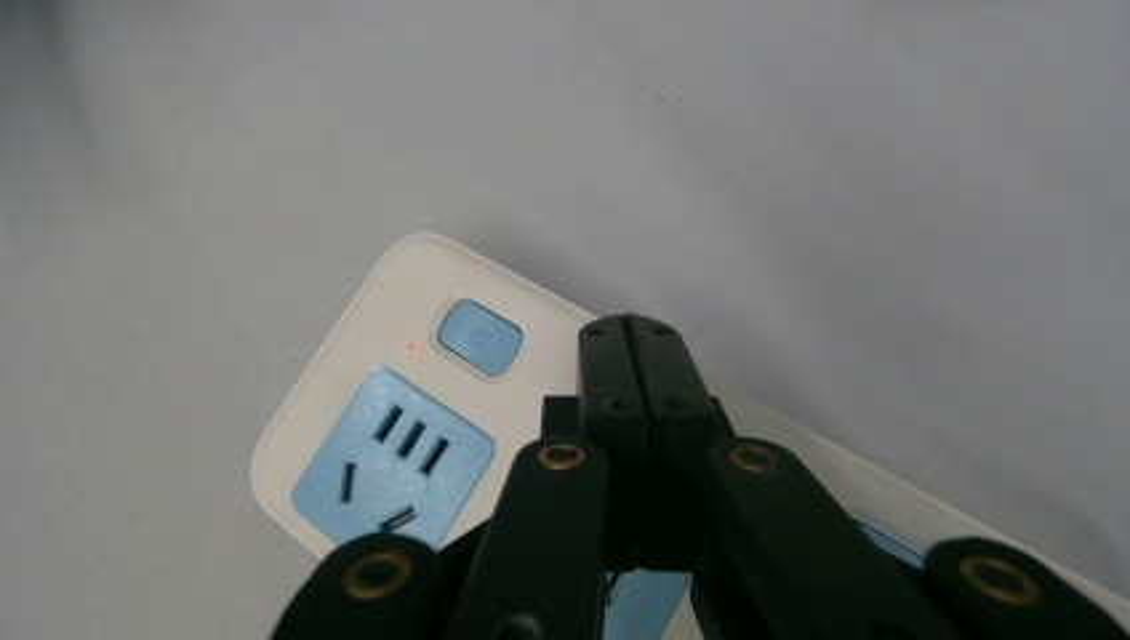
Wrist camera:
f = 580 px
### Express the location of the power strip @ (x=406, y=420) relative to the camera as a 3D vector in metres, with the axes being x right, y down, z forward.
[-0.032, 0.021, 0.119]

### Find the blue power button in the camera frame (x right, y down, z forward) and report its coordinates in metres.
[-0.017, 0.004, 0.121]

